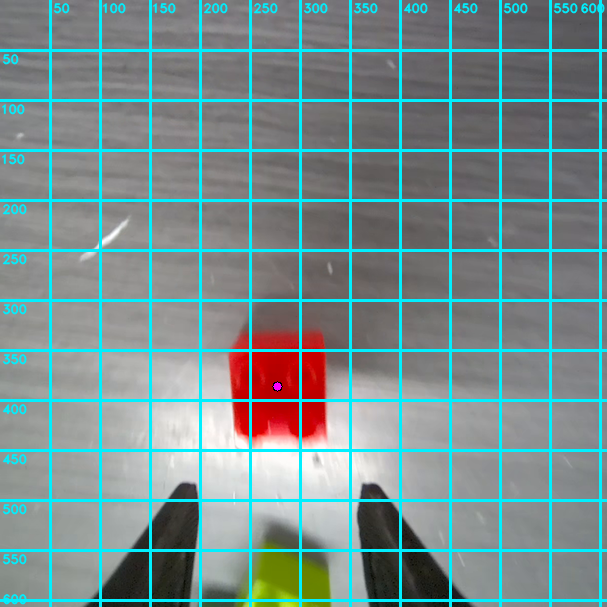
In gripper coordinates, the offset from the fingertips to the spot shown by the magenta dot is 0 cm left, 2 cm up and 3 cm forward.
